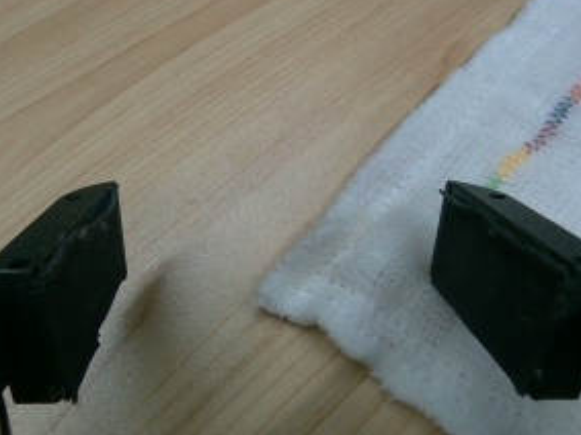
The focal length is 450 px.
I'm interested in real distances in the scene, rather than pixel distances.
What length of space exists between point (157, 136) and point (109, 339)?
5.9 centimetres

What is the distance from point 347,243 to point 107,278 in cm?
5.9

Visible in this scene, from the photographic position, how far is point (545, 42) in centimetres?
15.1

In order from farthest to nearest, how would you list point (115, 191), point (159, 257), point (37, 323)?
point (159, 257), point (115, 191), point (37, 323)

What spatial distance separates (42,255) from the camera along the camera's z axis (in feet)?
0.212

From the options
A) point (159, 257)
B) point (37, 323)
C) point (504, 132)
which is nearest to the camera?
point (37, 323)

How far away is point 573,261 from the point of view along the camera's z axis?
2.73 inches

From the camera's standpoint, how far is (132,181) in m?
0.121

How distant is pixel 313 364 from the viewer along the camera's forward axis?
0.101 metres

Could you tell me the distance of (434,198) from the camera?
122mm

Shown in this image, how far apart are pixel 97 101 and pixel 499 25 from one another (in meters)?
0.133

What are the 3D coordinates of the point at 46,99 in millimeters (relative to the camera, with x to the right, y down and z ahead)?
(-76, -37, 132)

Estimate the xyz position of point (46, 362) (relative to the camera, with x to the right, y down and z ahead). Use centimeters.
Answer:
(-3.7, 2.2, 6.4)

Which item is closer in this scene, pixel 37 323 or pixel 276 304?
pixel 37 323

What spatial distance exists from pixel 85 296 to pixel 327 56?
0.352ft

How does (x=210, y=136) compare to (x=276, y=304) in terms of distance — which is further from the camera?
(x=210, y=136)

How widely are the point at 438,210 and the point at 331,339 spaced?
0.148 feet

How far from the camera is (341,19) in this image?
15.3 cm

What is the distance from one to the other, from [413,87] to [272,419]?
0.339 ft

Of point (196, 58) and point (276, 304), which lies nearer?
point (276, 304)

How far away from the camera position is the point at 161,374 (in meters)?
0.098

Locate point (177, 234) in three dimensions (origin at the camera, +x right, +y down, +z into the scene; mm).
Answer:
(-30, 5, 114)

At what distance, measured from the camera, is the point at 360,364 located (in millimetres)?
102
